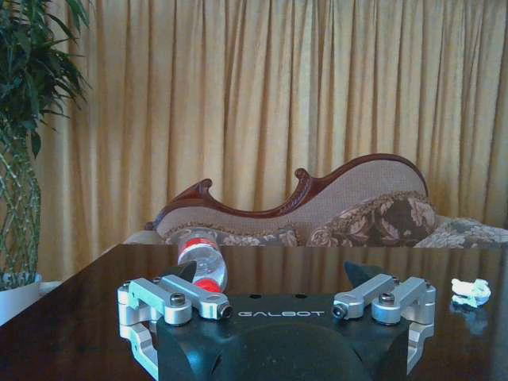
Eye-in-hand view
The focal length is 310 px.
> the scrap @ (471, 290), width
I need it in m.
The scrap @ (471, 290) has a width of 0.033 metres.
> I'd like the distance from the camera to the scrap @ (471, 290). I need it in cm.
In camera coordinates, the scrap @ (471, 290) has a depth of 40.2 centimetres.
